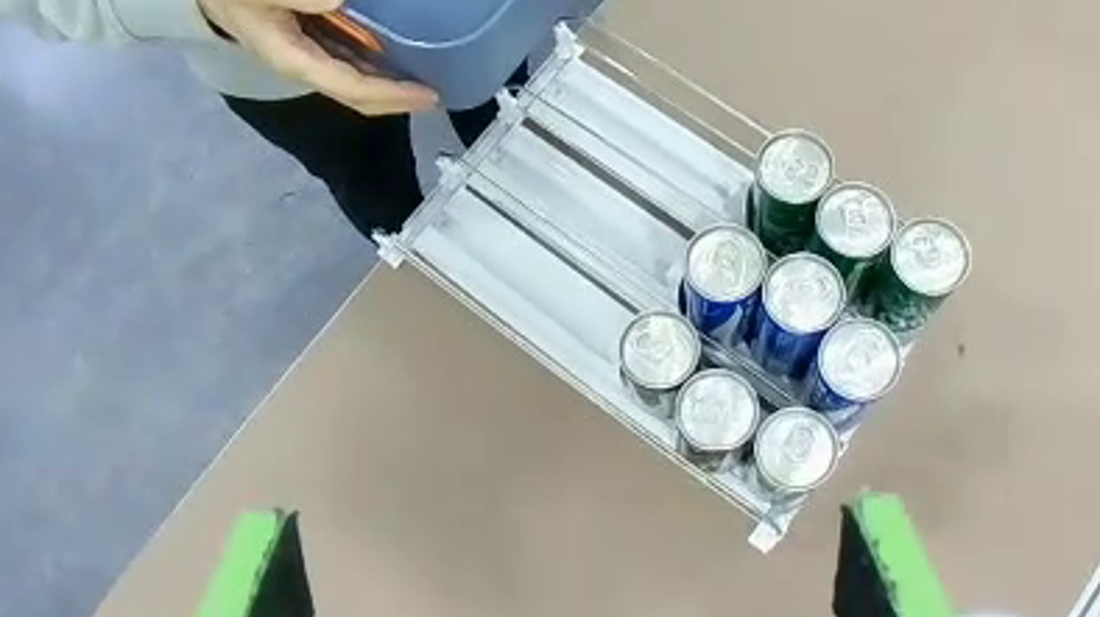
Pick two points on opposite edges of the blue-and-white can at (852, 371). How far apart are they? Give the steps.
Real size ≈ 5.0 cm
Endpoints: (820, 340), (878, 397)
Size in pixels = √((878 − 820)² + (397 − 340)²) = 81 px
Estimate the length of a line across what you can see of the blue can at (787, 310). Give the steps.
Real size ≈ 4.5 cm
Endpoints: (763, 297), (826, 333)
Size in pixels = √((826 − 763)² + (333 − 297)²) = 73 px
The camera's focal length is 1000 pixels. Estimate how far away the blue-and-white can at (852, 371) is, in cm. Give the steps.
Depth = focal length × real size / size in pixels = 1000 × 5.0 / 81 = 61.7 cm
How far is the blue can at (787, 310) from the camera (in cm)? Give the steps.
Depth = focal length × real size / size in pixels = 1000 × 4.5 / 73 = 61.6 cm
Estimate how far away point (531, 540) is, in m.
0.71
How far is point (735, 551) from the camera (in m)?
0.69
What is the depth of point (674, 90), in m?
0.82
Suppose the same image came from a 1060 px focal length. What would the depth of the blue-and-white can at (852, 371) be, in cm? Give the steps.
Depth = focal length × real size / size in pixels = 1060 × 5.0 / 81 = 65.4 cm
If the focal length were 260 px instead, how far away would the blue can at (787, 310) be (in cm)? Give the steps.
Depth = focal length × real size / size in pixels = 260 × 4.5 / 73 = 16.0 cm
